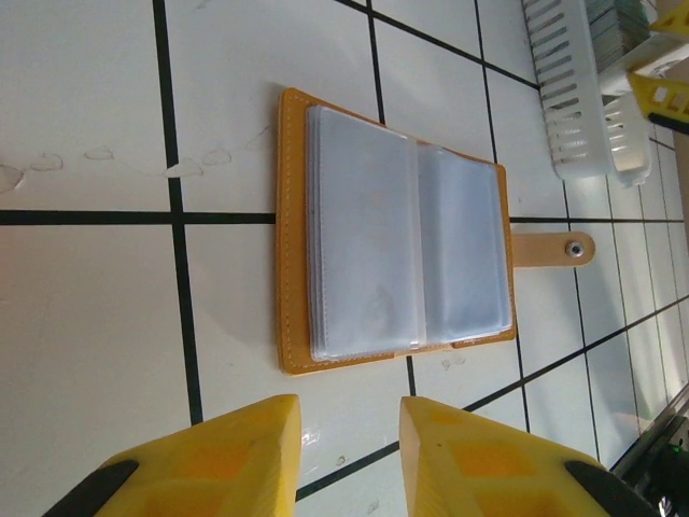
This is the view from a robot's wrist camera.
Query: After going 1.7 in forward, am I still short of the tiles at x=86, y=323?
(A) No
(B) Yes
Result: A
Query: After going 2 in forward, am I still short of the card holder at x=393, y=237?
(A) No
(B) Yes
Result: B
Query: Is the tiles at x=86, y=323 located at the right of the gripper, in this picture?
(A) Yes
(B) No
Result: B
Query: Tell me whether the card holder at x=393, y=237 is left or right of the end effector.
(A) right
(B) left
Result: A
